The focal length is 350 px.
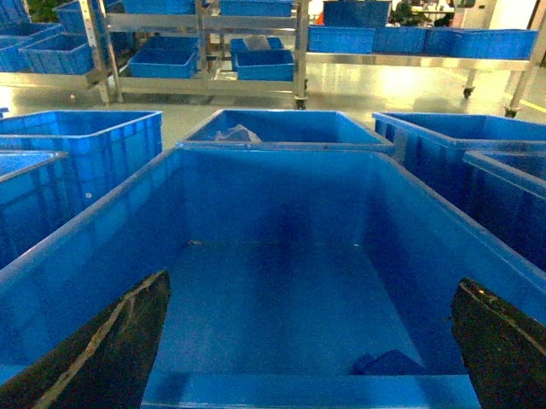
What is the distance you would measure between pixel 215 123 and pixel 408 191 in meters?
0.548

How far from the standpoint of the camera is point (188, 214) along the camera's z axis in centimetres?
54.2

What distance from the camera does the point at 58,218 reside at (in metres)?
0.462

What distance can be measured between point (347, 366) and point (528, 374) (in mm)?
293

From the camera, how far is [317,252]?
0.531 m

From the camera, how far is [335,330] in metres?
0.386

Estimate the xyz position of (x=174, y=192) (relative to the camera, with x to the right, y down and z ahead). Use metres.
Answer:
(-0.149, -0.029, 0.484)

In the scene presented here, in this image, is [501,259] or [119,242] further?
[119,242]

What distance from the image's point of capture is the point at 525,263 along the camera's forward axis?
0.722ft

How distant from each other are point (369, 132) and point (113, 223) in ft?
1.640

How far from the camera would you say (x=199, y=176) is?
52.2 cm

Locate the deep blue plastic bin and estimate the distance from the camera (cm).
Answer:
[281,282], 46.6 cm

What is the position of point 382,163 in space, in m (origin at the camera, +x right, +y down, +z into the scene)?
(0.141, -0.069, 0.476)

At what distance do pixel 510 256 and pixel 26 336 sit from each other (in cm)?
30.6

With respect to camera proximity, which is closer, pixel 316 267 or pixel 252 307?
pixel 252 307

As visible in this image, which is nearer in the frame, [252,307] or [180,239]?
[252,307]

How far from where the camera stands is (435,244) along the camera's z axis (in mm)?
320

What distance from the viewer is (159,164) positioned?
429 mm
